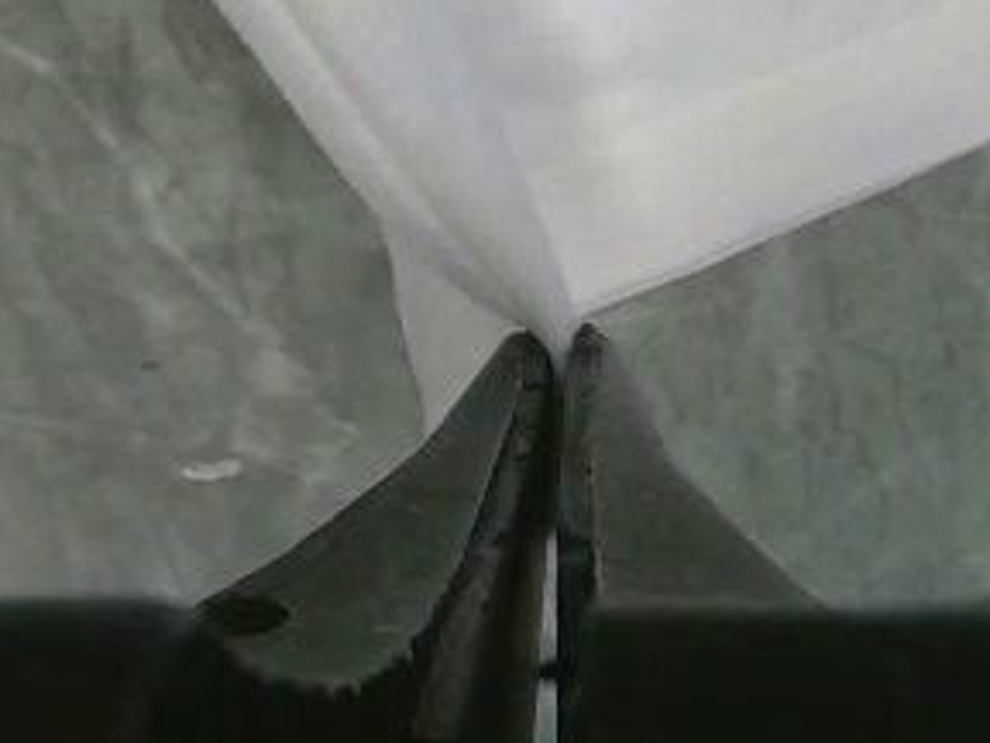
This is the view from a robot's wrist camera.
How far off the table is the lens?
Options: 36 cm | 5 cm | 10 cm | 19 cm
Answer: 19 cm
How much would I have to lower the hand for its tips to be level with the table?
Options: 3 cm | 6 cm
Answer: 6 cm
